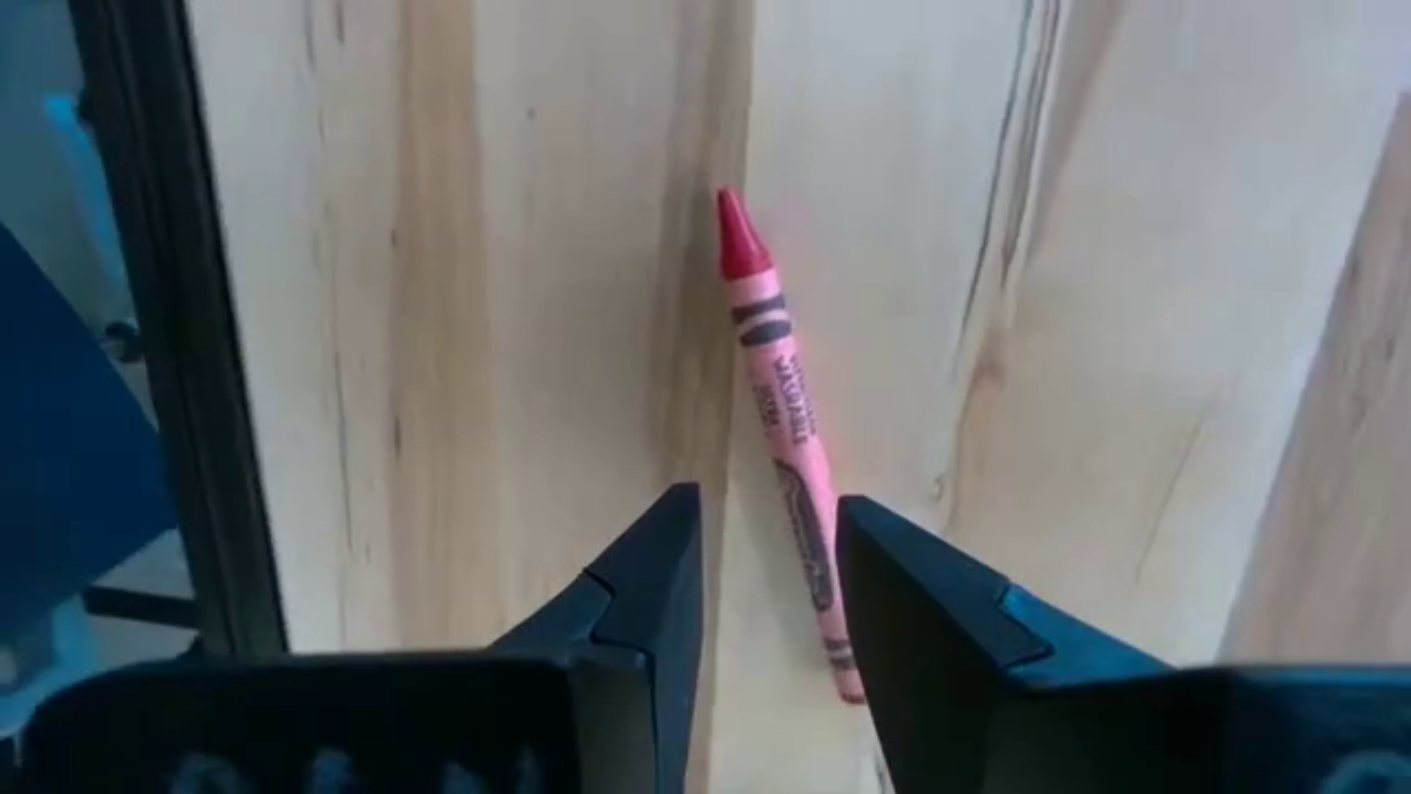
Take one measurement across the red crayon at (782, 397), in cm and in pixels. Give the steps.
Physical size ~ 9.6 cm
Edges: (728, 189), (861, 701)
Apparent size = sqrt((861 - 728)**2 + (701 - 189)**2) = 529 px
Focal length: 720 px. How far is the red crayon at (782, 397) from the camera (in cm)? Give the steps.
Depth = focal length * physical size / apparent size = 720 * 9.6 / 529 = 13.1 cm
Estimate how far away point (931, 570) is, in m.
0.079
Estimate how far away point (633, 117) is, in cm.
11.2
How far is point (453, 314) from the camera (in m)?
0.127
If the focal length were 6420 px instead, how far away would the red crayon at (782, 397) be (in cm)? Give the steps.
Depth = focal length * physical size / apparent size = 6420 * 9.6 / 529 = 116.5 cm
